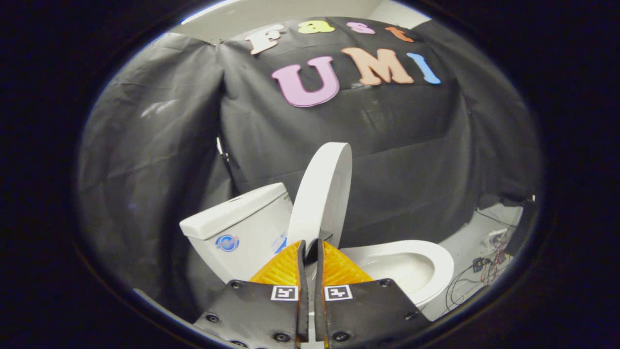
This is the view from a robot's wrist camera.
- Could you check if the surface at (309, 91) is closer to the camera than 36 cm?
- No.
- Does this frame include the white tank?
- Yes.
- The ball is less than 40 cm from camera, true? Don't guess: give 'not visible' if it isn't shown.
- not visible
